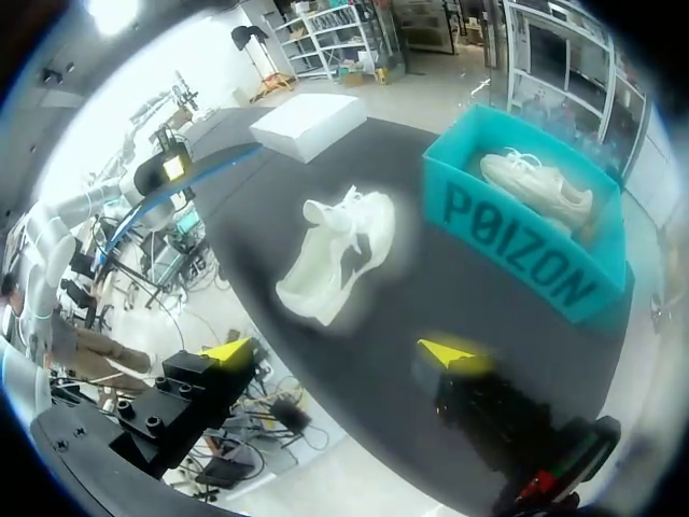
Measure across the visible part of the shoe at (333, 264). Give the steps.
Physical span ≈ 23.7 cm
Endpoints: (315, 318), (359, 192)
Apparent span = √((359 − 315)² + (318 − 192)²) = 133 px
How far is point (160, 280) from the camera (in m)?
1.67
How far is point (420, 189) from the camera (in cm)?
48.2
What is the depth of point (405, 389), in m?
0.31
